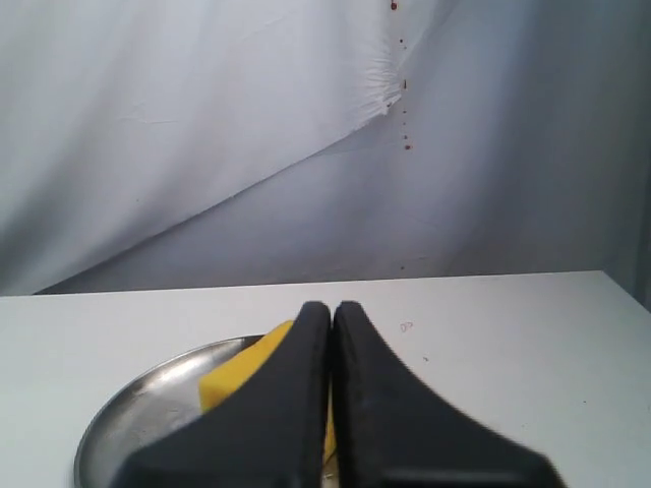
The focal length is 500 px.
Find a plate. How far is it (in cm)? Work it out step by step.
Position in the image: (157, 404)
Opposite edges: (74, 470), (244, 336)
Span in the image = √((244 − 74)² + (470 − 336)²) = 216 px
Physical span ≈ 20.7 cm
Distance from the camera = focal length × physical span ÷ span in the image = 500 × 20.7 ÷ 216 = 47.9 cm
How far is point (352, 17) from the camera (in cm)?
81.4
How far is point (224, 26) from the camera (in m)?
0.824
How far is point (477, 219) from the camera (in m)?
0.941
